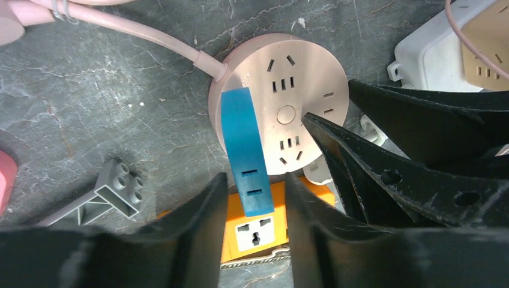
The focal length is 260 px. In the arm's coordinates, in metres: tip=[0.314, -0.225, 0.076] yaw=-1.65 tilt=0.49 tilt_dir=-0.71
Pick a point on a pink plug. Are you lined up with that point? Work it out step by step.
Pink plug: at (8, 164)
Going straight down, the gripper lands at: (255, 177)
Error right in the picture: about -0.143 m
Error up in the picture: about 0.000 m
Picture right, in the arm's axes = (cos(yaw), sin(yaw)) = (cos(-1.65), sin(-1.65)) = (-0.079, -0.997)
Picture up, in the arm's axes = (-sin(yaw), cos(yaw)) = (0.997, -0.079)
Move = error right * picture right + error up * picture up = -0.143 * (-0.079, -0.997) + 0.000 * (0.997, -0.079) = (0.011, 0.143) m
Goal = tip + move = (0.314, -0.225) + (0.011, 0.143) = (0.325, -0.082) m
Distance to move = sqrt(0.011^2 + 0.143^2) = 0.143 m
Lined up (within 0.02 m)? 0.143 >= 0.02, so no
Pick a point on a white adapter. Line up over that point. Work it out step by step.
White adapter: at (290, 72)
Going straight down, the gripper lands at: (255, 177)
Error right in the picture: about 0.036 m
Error up in the picture: about 0.049 m
Picture right, in the arm's axes = (cos(yaw), sin(yaw)) = (cos(-1.65), sin(-1.65)) = (-0.079, -0.997)
Picture up, in the arm's axes = (-sin(yaw), cos(yaw)) = (0.997, -0.079)
Move = error right * picture right + error up * picture up = 0.036 * (-0.079, -0.997) + 0.049 * (0.997, -0.079) = (0.046, -0.040) m
Goal = tip + move = (0.314, -0.225) + (0.046, -0.040) = (0.360, -0.265) m
Distance to move = sqrt(0.046^2 + (-0.040)^2) = 0.061 m
Already lined up (within 0.02 m)? 0.061 >= 0.02, so no
